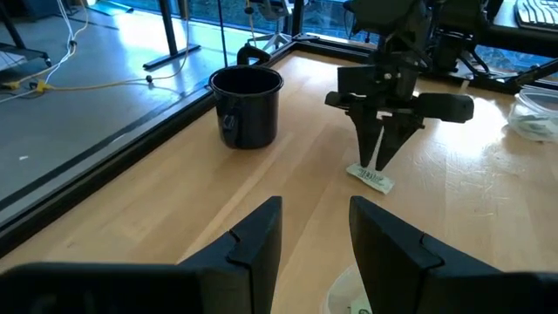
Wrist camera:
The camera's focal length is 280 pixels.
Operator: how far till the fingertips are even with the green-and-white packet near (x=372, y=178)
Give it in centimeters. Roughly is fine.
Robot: The green-and-white packet near (x=372, y=178) is 25 cm ahead.
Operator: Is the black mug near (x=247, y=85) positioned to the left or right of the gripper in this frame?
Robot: Left!
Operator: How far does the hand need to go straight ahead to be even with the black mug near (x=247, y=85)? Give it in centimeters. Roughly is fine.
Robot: The black mug near (x=247, y=85): 35 cm.
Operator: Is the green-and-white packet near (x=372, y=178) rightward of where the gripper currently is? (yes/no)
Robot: Yes
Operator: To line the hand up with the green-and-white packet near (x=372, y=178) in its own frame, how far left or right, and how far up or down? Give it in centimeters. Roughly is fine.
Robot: The gripper should go 11 cm right and 10 cm down.
